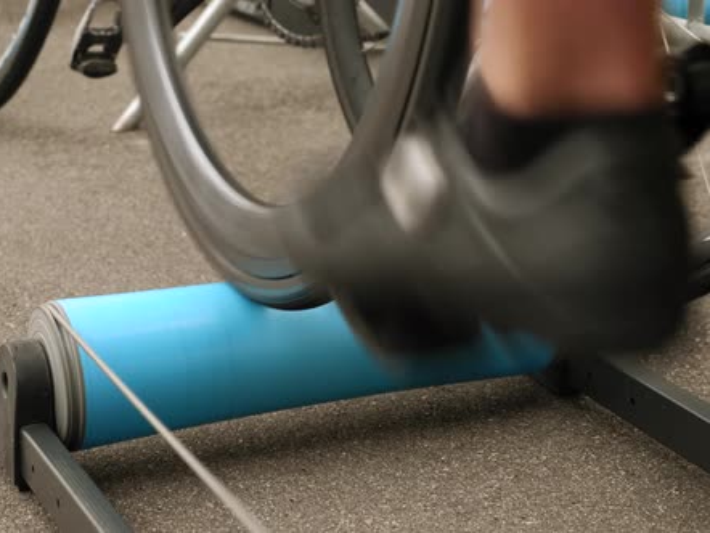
What is the depth value of the blue roller drum @ x=232, y=362?
5.1 ft
does the camera sit more than 7 ft from the black cycling shoe @ x=505, y=241
No
Determine whether pixel x=678, y=426 is positioned farther from the camera than pixel x=677, y=309.
Yes
farther from camera: pixel x=503, y=179 or pixel x=66, y=358?
Pixel x=66, y=358
Distance between pixel x=677, y=309 and the blue roller drum @ x=232, y=362 please
1.9 ft
Find the real distance, not the image one, between pixel x=678, y=426 and the black cycling shoe @ x=505, y=241.
2.0 ft
Pixel x=503, y=179 from pixel x=66, y=358, distance?
1.8 ft
